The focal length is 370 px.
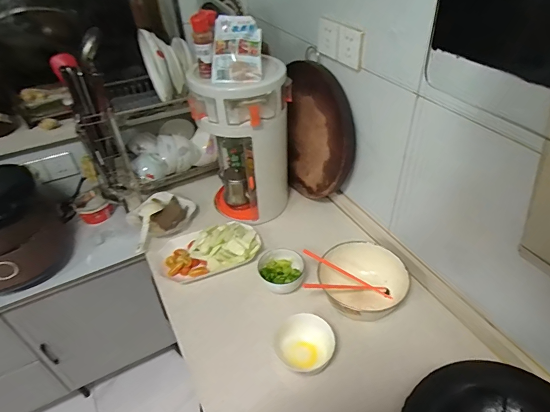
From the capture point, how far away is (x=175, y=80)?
1.032m

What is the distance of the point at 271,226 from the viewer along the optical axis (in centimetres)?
107.5

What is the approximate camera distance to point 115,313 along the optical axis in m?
1.179

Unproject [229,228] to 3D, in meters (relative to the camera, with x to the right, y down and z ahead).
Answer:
(-0.120, 0.059, 0.999)

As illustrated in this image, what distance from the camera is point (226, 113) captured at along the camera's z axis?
84.5 cm

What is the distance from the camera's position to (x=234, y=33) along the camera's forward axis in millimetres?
842

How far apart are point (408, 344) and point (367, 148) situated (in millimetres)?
504

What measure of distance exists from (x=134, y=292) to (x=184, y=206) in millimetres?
323

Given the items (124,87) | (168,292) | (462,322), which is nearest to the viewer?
(462,322)

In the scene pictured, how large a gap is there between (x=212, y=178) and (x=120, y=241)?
1.120ft

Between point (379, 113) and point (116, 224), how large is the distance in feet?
2.775

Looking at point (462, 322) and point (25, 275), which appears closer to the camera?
point (462, 322)

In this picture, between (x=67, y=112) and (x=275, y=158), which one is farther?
(x=67, y=112)

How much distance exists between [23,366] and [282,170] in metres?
0.952

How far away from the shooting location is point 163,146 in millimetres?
1151

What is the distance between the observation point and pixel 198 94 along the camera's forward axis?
84.0 cm

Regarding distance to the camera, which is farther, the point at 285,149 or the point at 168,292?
the point at 285,149

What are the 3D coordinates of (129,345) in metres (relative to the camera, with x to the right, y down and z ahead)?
(-0.484, 0.466, 1.263)

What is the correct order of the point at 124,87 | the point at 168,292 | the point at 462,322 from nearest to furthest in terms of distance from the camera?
the point at 462,322
the point at 168,292
the point at 124,87

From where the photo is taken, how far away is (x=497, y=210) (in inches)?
28.96

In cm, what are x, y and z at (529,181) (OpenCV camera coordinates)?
(47.7, -4.6, 67.6)

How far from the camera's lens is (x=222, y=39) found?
0.840 metres

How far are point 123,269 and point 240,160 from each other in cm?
47.0
